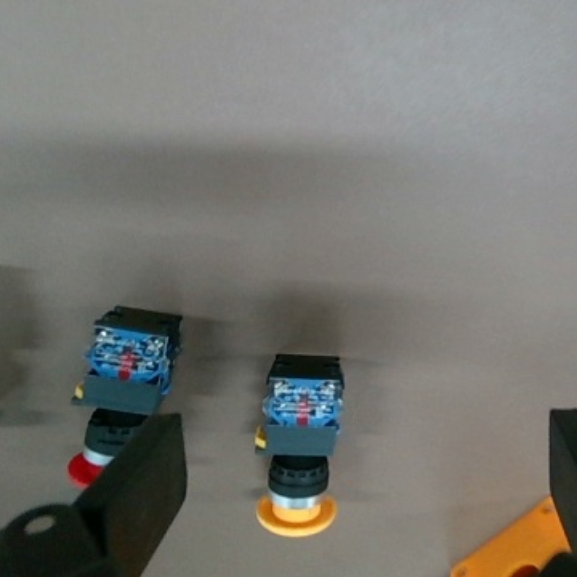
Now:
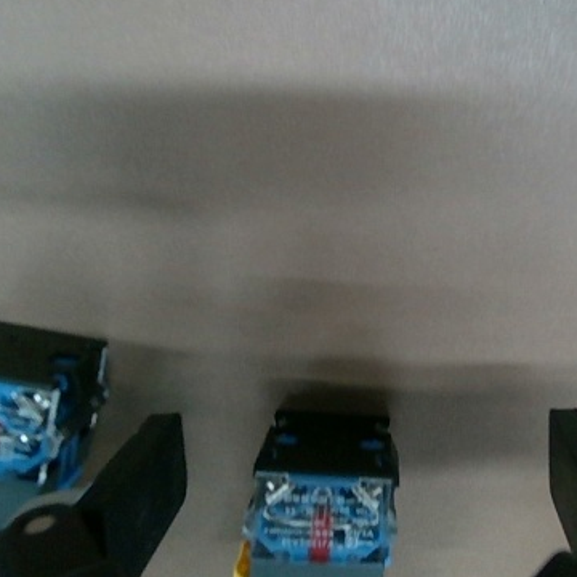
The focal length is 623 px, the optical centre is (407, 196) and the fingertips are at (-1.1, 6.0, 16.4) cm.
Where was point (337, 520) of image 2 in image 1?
[311, 402]
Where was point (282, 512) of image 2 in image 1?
[283, 398]
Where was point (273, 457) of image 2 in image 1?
[277, 372]
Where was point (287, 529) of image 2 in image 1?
[285, 408]
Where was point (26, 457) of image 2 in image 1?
[151, 371]
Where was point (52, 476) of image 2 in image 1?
[161, 384]
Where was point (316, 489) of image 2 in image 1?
[300, 386]
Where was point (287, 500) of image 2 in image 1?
[285, 392]
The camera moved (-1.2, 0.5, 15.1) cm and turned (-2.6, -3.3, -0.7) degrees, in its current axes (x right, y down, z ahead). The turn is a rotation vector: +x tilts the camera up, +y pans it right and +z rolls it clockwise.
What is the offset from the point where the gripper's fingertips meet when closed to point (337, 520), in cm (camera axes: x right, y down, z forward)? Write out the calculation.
In image 1: (311, 402)
Lens distortion: small
Corrected for the turn = (311, 402) rotated by (2.6, 3.3, 0.7) degrees = (346, 369)
Shift in y = 369 − 520 = -151 px
Pixels from centre = 369 − 196 = 173 px
Depth = (focal length × move down − pixels from centre × move ahead) ÷ shift = (623 × 0.5 − 173 × 15.1) ÷ (-151) = (311.5 − 2612.3) ÷ (-151) = -2300.8 ÷ (-151) = 15.2 cm
Right of the camera = (x − centre x) × depth ÷ focal length = (337 − 407) × 15.2 ÷ 623 = -1.7 cm
Down from the camera = (y − centre y) × depth ÷ focal length = (520 − 196) × 15.2 ÷ 623 = 7.9 cm
From the fingertips = (right, down, depth) − fingertips = (-1.7, 7.9, 15.2) − (-1.1, 6.0, 16.4) = (-0.6, 1.9, -1.2) cm
Would the fingertips close on that exact spot? no
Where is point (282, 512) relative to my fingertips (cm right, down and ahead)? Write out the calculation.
In image 1: (283, 398)
Lens distortion: small
Corrected for the turn = (283, 398) rotated by (2.6, 3.3, 0.7) degrees = (319, 364)
Shift in y = 364 − 512 = -148 px
Pixels from centre = 364 − 196 = 168 px
Depth = (focal length × move down − pixels from centre × move ahead) ÷ shift = (623 × 0.5 − 168 × 15.1) ÷ (-148) = (311.5 − 2536.8) ÷ (-148) = -2225.3 ÷ (-148) = 15.0 cm
Right of the camera = (x − centre x) × depth ÷ focal length = (282 − 407) × 15.0 ÷ 623 = -3.0 cm
Down from the camera = (y − centre y) × depth ÷ focal length = (512 − 196) × 15.0 ÷ 623 = 7.6 cm
From the fingertips = (right, down, depth) − fingertips = (-3.0, 7.6, 15.0) − (-1.1, 6.0, 16.4) = (-1.9, 1.6, -1.4) cm
Would the fingertips close on that exact spot? maybe
